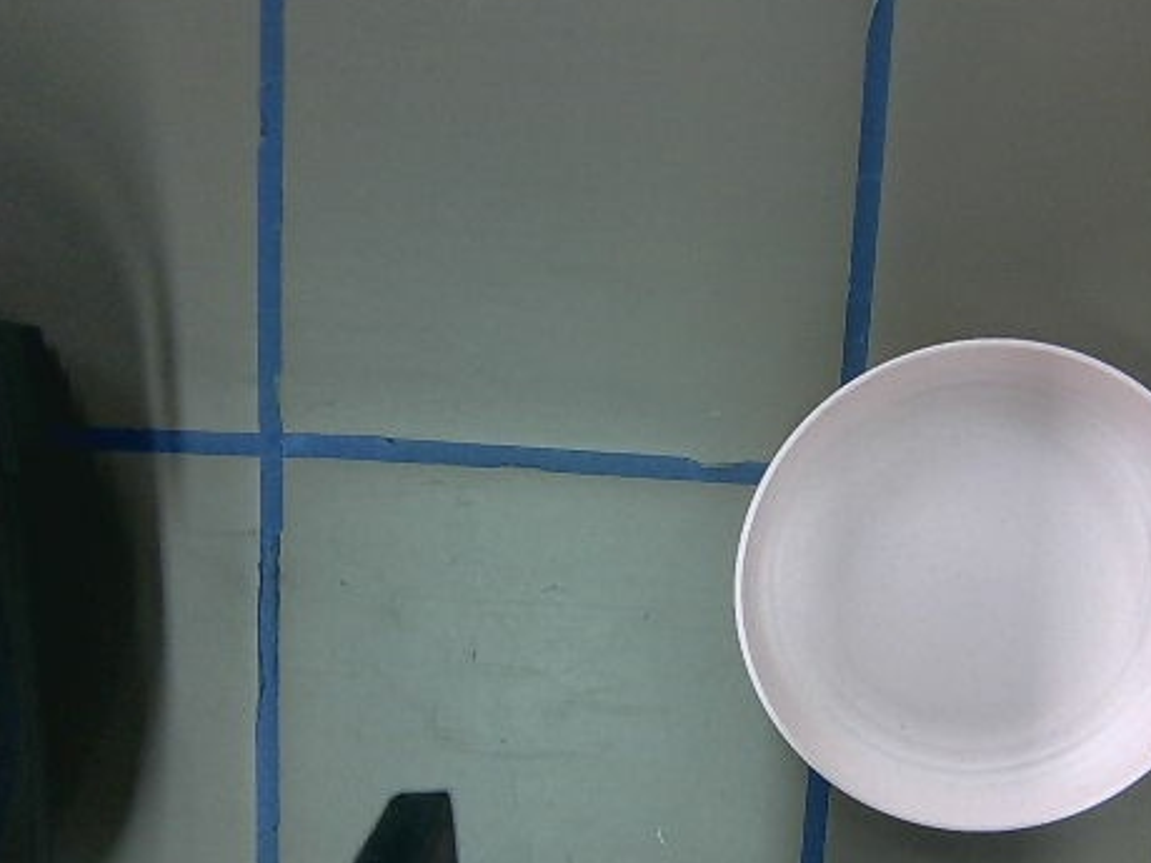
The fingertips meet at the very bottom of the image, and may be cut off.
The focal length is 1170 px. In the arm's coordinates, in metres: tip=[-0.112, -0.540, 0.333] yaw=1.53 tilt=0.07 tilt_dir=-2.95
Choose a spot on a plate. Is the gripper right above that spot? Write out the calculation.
Plate: pixel (987, 574)
Going straight down, the gripper lands at: (781, 527)
Offset right in the image ~ 0.083 m
Offset up in the image ~ -0.022 m
Image right, in the arm's axes = (cos(yaw), sin(yaw)) = (cos(1.53), sin(1.53)) = (0.041, 0.999)
Image up, in the arm's axes = (-sin(yaw), cos(yaw)) = (-0.999, 0.041)
Move = offset right * image right + offset up * image up = 0.083 * (0.041, 0.999) + (-0.022) * (-0.999, 0.041) = (0.025, 0.082) m
Goal = tip + move = (-0.112, -0.540) + (0.025, 0.082) = (-0.087, -0.458) m
Length of the move = sqrt(0.025**2 + 0.082**2) = 0.086 m
Lined up (within 0.02 m)? 0.086 >= 0.02, so no
